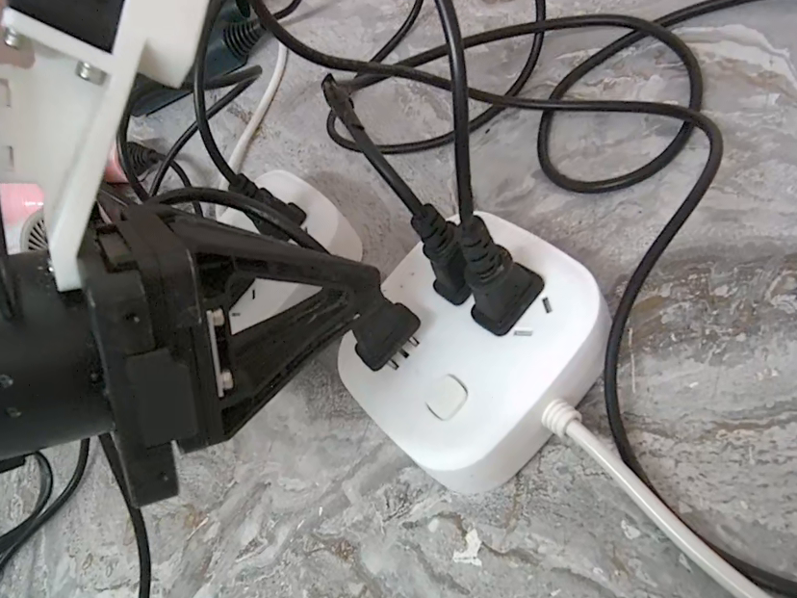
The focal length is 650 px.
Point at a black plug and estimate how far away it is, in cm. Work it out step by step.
Pixel: (388, 324)
Opposite edges: (360, 359), (409, 310)
Size in the image = sqrt((409 - 360)^2 + (359 - 310)^2) = 69 px
Physical size ≈ 2.7 cm
Distance from the camera = focal length * physical size / size in the image = 650 * 2.7 / 69 = 25.4 cm
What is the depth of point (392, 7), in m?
0.461
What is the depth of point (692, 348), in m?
0.247
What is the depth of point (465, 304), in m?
0.266
